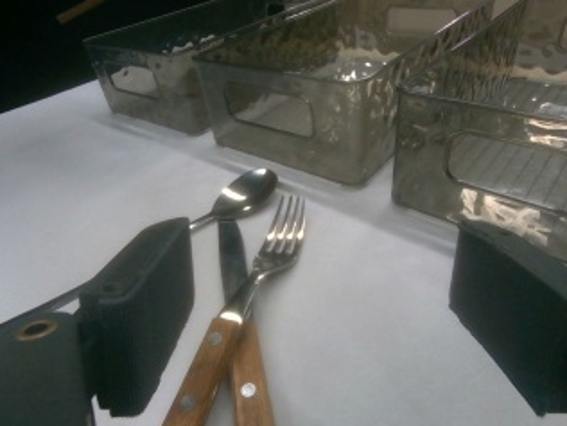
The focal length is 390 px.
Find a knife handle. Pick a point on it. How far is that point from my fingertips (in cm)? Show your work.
Where the fingertips would meet: at (317, 238), depth ≈ 11.2 cm
Knife handle: at (253, 414), depth ≈ 14.5 cm
Ahead = object depth - fingertip depth = 14.5 - 11.2 = 3.3 cm
Right of the fingertips ≈ -2.1 cm
Down from the fingertips ≈ 6.7 cm
Distance = √(ahead² + right² + down²) = √(3.3² + (-2.1)² + 6.7²) = 7.8 cm
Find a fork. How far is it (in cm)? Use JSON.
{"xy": [277, 256], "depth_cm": 22.7}
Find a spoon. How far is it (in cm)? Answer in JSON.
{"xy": [246, 193], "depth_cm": 27.2}
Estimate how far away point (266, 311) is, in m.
0.199
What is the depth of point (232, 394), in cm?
15.5
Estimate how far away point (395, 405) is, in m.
0.156
